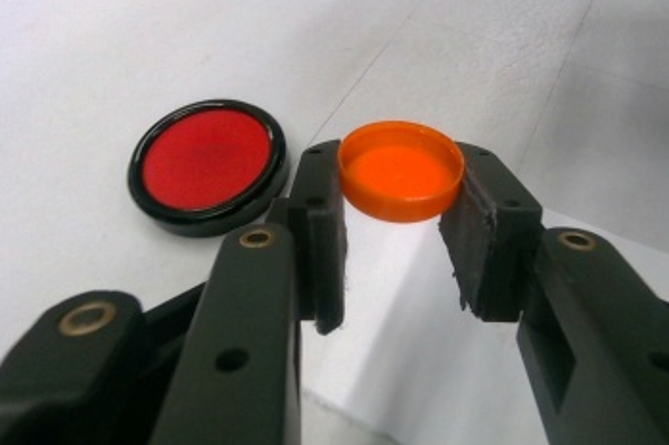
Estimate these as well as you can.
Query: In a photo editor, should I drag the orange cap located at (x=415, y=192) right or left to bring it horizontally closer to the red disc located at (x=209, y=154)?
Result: Left
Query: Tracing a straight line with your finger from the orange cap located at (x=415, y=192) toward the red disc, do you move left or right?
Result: Left
